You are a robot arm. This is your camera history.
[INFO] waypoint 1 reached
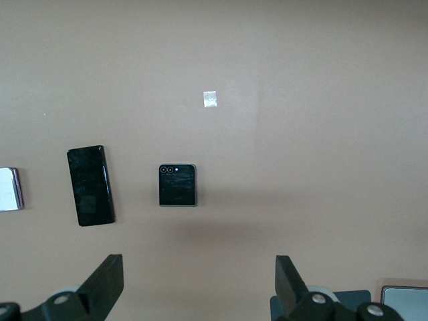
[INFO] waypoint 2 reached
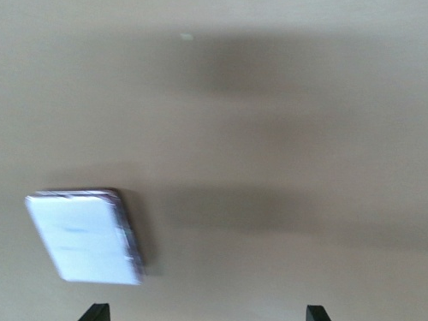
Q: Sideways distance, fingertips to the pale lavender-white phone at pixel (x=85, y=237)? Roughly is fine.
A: left by 104 mm
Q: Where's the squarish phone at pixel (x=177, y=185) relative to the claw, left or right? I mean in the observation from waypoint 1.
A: left
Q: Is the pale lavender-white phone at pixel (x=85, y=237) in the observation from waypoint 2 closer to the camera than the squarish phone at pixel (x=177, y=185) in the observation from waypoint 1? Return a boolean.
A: true
